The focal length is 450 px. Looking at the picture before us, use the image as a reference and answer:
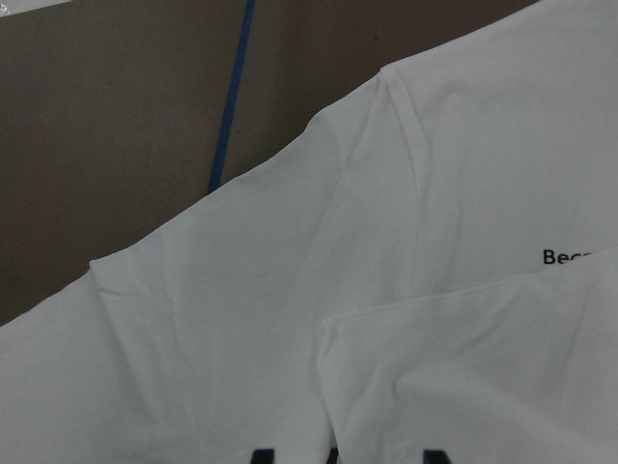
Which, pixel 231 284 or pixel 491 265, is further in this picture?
pixel 231 284

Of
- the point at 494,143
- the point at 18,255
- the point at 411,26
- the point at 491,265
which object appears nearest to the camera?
the point at 491,265

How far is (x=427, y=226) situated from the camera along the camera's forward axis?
0.286m

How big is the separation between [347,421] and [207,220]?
7.00 inches

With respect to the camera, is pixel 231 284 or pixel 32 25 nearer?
pixel 231 284

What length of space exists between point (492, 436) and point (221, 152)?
27.4 centimetres

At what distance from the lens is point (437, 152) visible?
300mm

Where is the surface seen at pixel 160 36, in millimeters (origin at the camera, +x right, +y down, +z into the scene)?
(-147, -191, 439)

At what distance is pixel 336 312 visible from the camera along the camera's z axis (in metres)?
0.288

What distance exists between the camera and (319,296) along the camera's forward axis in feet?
0.968

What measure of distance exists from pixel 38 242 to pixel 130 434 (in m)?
0.201

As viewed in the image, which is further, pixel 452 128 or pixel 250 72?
pixel 250 72

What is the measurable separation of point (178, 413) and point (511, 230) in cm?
24.6

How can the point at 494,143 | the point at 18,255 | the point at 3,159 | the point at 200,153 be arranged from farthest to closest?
the point at 3,159 > the point at 18,255 > the point at 200,153 > the point at 494,143

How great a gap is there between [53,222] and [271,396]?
264 mm

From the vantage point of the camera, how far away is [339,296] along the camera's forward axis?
29.0 cm

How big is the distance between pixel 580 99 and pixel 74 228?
0.401 metres

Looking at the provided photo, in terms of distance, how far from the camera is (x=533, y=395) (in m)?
0.237

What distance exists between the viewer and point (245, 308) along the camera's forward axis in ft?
1.019

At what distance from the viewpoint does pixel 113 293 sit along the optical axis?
353 mm

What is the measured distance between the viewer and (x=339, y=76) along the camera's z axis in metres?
0.349

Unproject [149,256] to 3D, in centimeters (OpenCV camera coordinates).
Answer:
(-12.8, 2.1, 35.4)

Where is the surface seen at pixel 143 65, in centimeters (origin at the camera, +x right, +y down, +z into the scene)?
(-16.2, -16.0, 43.3)
